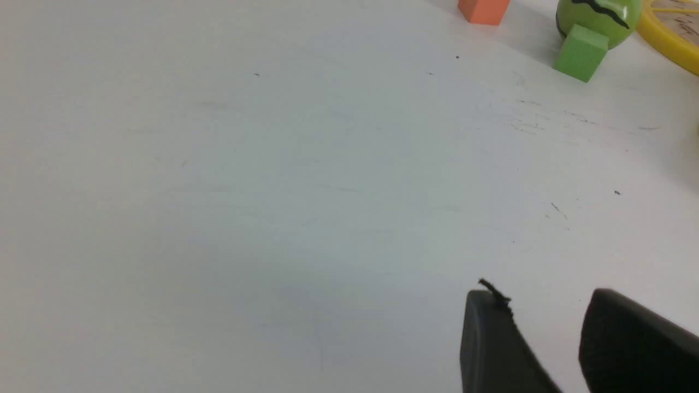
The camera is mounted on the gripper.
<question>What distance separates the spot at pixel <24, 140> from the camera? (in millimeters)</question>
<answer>around 264mm</answer>
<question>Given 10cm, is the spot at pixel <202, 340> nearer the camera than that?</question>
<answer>no</answer>
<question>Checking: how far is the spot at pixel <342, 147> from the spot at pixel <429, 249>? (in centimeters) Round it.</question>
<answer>around 9cm</answer>
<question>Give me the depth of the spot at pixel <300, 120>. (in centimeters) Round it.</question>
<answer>around 33cm</answer>
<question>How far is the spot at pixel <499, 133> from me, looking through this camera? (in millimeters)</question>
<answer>around 373mm</answer>
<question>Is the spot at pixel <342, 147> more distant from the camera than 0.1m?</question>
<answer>yes</answer>
